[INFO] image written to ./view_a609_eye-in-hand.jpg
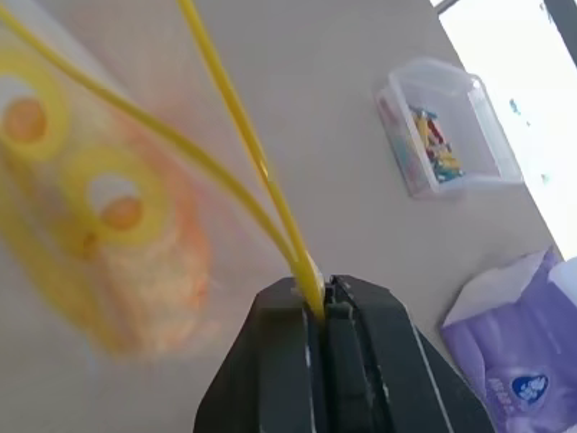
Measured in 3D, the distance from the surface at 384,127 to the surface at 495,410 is 8.7 inches.
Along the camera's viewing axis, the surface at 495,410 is 14.7 inches out.
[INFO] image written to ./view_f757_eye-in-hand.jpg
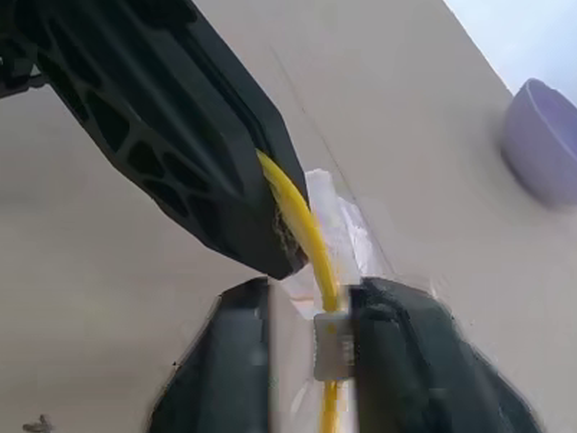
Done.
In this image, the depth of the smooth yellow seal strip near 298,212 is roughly 4.3 inches.
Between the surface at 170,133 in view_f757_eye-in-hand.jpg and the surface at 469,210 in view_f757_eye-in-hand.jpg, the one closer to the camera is the surface at 170,133 in view_f757_eye-in-hand.jpg.
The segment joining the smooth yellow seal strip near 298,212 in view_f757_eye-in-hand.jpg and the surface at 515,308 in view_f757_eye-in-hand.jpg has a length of 12.8 inches.
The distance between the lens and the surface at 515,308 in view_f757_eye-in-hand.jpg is 15.3 inches.
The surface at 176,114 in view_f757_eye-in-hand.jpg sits 4.4 inches from the camera.
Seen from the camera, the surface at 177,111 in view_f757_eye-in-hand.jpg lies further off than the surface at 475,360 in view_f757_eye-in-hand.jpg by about 1.6 inches.
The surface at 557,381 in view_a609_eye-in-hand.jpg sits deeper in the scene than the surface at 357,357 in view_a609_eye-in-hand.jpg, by 11.1 inches.
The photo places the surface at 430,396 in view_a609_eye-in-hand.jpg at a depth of 2.6 inches.
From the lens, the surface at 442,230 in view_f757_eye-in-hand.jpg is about 15.3 inches away.
